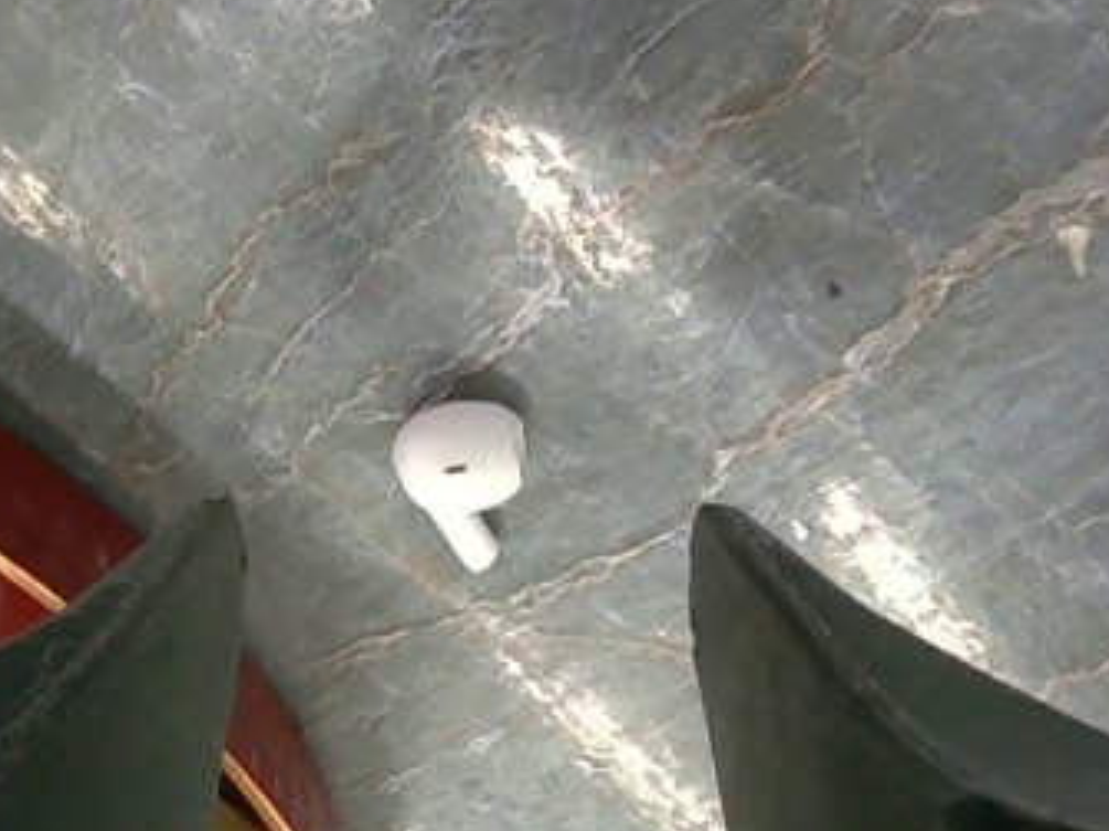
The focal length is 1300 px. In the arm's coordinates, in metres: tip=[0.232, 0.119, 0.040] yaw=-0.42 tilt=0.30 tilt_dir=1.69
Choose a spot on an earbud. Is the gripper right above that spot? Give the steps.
Earbud: at (465, 445)
Going straight down, the gripper lands at: (505, 364)
Gap right in the picture ~ -0.003 m
Gap up in the picture ~ -0.007 m
Picture right, in the arm's axes = (cos(yaw), sin(yaw)) = (cos(-0.42), sin(-0.42)) = (0.913, -0.408)
Picture up, in the arm's axes = (-sin(yaw), cos(yaw)) = (0.408, 0.913)
Move = gap right * picture right + gap up * picture up = -0.003 * (0.913, -0.408) + (-0.007) * (0.408, 0.913) = (-0.006, -0.005) m
New position = tip + move = (0.232, 0.119) + (-0.006, -0.005) = (0.226, 0.114) m
Length of the move = sqrt((-0.006)**2 + (-0.005)**2) = 0.008 m
Lined up (within 0.02 m)? 0.008 < 0.02, so yes
